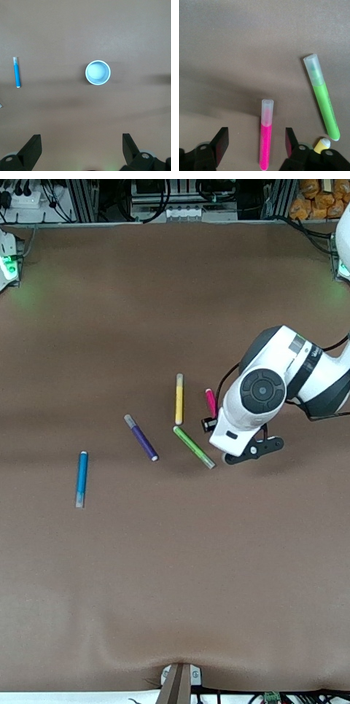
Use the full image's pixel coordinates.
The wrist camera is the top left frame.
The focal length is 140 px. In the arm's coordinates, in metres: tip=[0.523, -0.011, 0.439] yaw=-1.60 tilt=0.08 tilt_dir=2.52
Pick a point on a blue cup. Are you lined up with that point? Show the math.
Blue cup: at (97, 72)
Spot straight below the gripper: (92, 81)
Gap right in the image ≈ 0.023 m
Gap up in the image ≈ 0.039 m
Image right, in the arm's axes = (cos(yaw), sin(yaw)) = (cos(-1.60), sin(-1.60)) = (-0.029, -1.000)
Image up, in the arm's axes = (-sin(yaw), cos(yaw)) = (1.000, -0.029)
Move = gap right × image right + gap up × image up = 0.023 × (-0.029, -1.000) + 0.039 × (1.000, -0.029) = (0.038, -0.024) m
New position = tip + move = (0.523, -0.011) + (0.038, -0.024) = (0.561, -0.035) m
Distance to move = √(0.038² + (-0.024)²) = 0.045 m
Lined up (within 0.02 m)? 0.045 ≥ 0.02, so no
